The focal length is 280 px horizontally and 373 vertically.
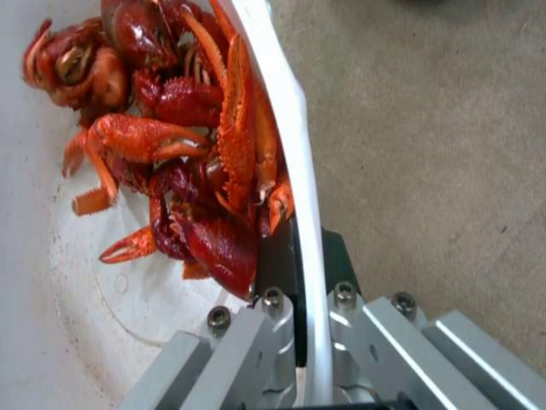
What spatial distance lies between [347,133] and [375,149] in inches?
3.12

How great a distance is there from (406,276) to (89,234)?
2.129 feet

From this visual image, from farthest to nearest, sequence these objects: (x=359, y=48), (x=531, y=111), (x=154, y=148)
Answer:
(x=359, y=48) > (x=531, y=111) > (x=154, y=148)

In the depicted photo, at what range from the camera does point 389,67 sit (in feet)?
2.152

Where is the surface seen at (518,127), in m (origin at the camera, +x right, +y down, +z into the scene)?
(0.480, -0.113, 0.538)

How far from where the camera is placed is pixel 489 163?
56.4 centimetres

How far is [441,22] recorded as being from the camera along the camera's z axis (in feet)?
1.956

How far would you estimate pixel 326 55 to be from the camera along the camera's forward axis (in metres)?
0.749

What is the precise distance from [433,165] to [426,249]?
143 millimetres

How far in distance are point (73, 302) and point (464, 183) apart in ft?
2.238

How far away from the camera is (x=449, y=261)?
0.608 m

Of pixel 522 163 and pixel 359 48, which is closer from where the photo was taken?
pixel 522 163

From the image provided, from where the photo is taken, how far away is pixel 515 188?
544 millimetres

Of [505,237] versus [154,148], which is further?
[505,237]

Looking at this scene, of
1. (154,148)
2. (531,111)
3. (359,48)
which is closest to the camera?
(154,148)

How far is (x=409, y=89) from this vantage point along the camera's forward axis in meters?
0.636

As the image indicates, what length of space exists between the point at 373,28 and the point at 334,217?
36.6cm

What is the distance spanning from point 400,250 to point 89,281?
635mm

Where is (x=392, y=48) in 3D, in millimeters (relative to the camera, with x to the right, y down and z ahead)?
(283, -277, 651)

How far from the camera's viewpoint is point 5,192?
180 millimetres

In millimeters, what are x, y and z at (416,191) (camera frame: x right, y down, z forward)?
(329, -23, 636)

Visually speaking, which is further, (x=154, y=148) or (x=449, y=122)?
(x=449, y=122)

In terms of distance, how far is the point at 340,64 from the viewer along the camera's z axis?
0.722 meters
